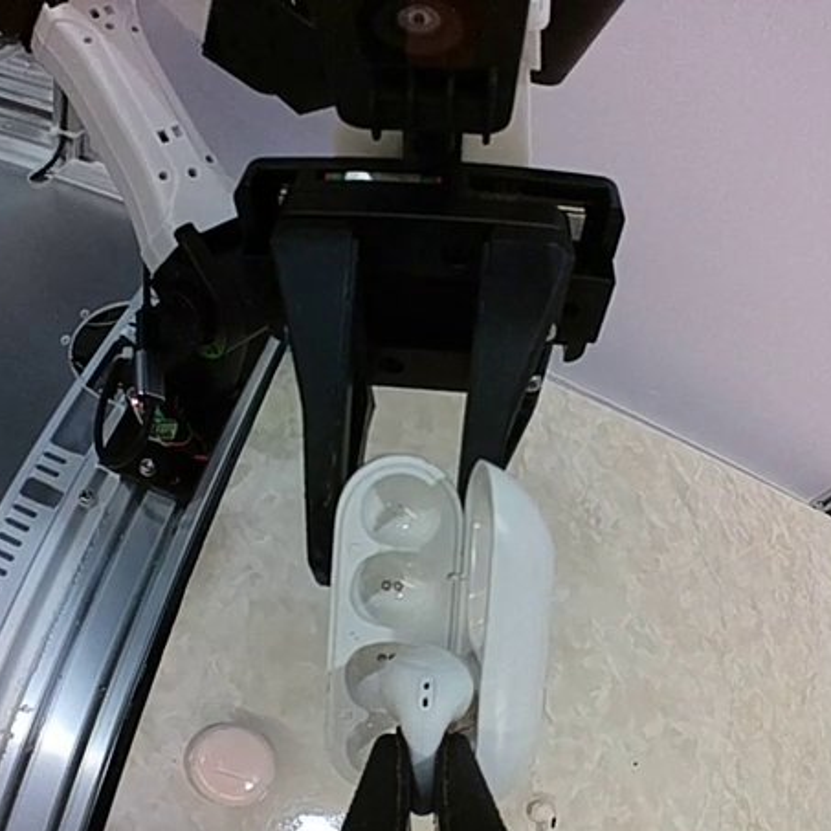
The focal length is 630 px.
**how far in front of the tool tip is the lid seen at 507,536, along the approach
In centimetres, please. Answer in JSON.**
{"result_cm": 2.1}

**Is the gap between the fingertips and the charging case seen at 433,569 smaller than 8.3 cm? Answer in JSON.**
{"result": true}

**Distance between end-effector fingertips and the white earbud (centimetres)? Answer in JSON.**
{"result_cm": 1.6}

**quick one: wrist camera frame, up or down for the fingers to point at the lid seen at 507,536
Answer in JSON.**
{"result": "up"}

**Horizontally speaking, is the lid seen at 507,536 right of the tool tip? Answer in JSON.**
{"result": true}

